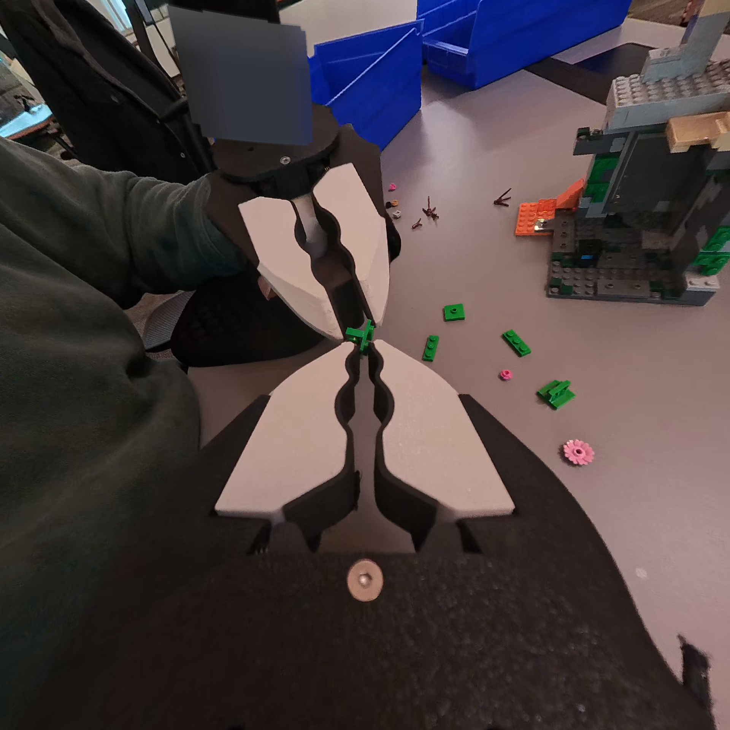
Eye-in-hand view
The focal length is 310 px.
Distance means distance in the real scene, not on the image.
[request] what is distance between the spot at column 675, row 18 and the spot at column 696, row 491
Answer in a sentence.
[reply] Taking depth into account, the spot at column 675, row 18 and the spot at column 696, row 491 are 350.9 centimeters apart.
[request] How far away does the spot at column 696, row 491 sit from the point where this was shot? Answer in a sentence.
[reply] The scene depth at the spot at column 696, row 491 is 16.2 centimeters.
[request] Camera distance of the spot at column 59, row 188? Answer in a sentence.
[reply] The spot at column 59, row 188 is at a depth of 27.9 centimeters.
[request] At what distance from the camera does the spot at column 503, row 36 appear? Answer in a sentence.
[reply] The spot at column 503, row 36 has a depth from the camera of 46.5 centimeters.
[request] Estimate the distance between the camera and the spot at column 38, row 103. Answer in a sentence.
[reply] The spot at column 38, row 103 lies at roughly 303.7 centimeters from the camera.
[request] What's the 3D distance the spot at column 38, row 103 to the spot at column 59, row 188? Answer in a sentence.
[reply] As the crow flies, the spot at column 38, row 103 to the spot at column 59, row 188 is 472.4 centimeters.
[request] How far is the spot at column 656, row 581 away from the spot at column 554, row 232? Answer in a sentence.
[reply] The distance from the spot at column 656, row 581 to the spot at column 554, row 232 is 26.5 centimeters.
